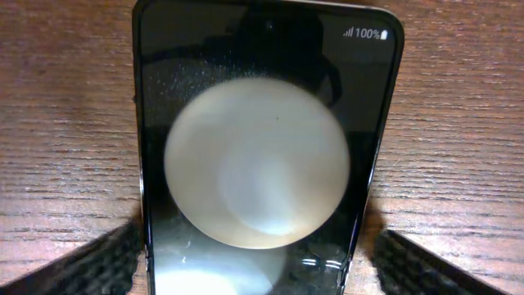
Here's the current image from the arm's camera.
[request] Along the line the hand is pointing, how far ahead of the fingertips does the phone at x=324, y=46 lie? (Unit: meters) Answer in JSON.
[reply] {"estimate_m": 0.009}
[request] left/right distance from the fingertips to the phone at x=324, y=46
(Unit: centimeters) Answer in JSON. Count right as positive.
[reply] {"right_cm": 1.8}
